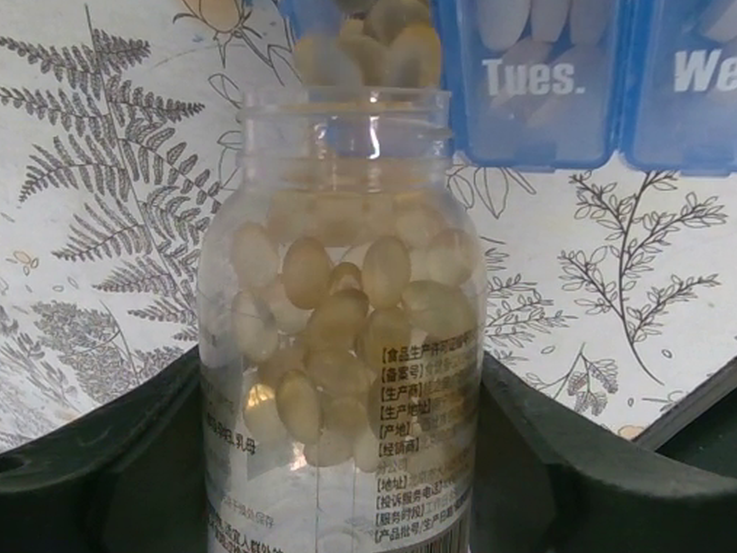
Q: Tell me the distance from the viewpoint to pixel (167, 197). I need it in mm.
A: 190 mm
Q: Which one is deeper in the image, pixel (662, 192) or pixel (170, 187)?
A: Pixel (170, 187)
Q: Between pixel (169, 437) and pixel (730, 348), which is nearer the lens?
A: Pixel (169, 437)
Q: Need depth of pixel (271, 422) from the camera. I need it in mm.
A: 95 mm
